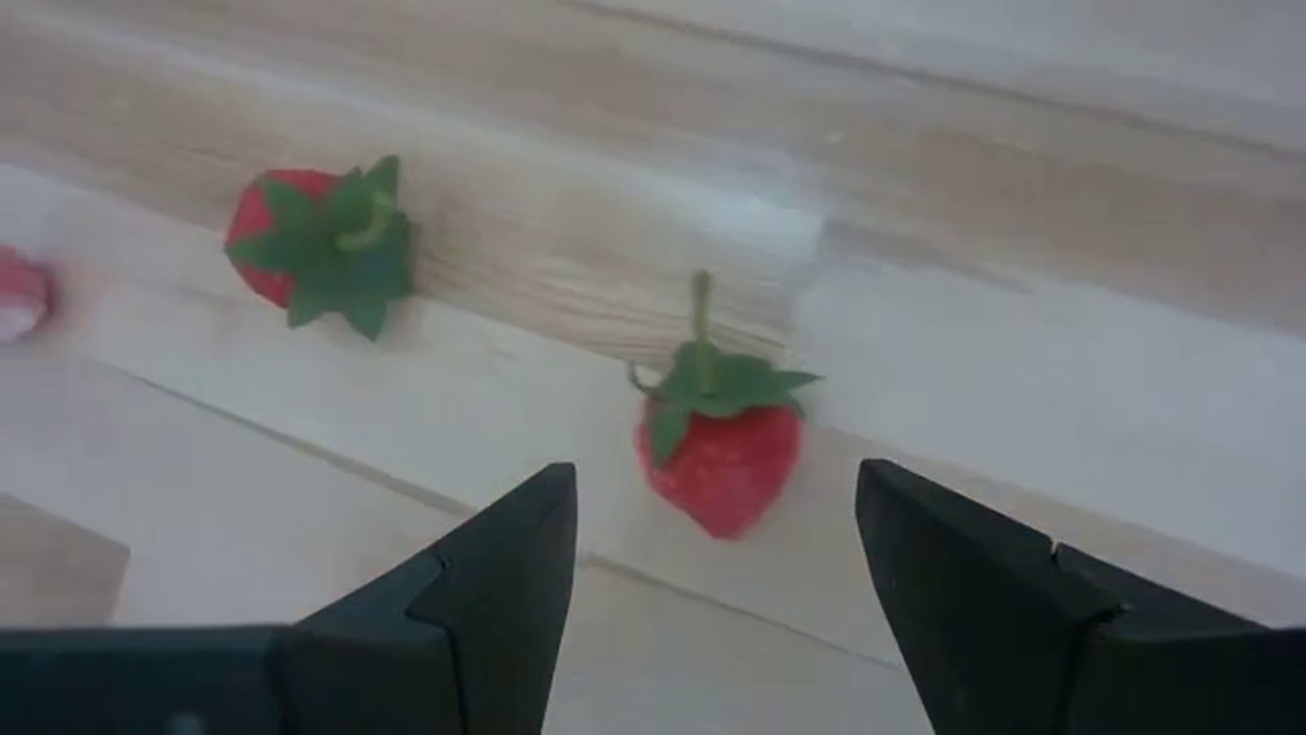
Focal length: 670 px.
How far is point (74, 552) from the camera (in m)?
0.180
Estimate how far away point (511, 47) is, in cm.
16.3
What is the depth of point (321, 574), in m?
0.166
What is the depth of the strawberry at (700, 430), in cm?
14.6
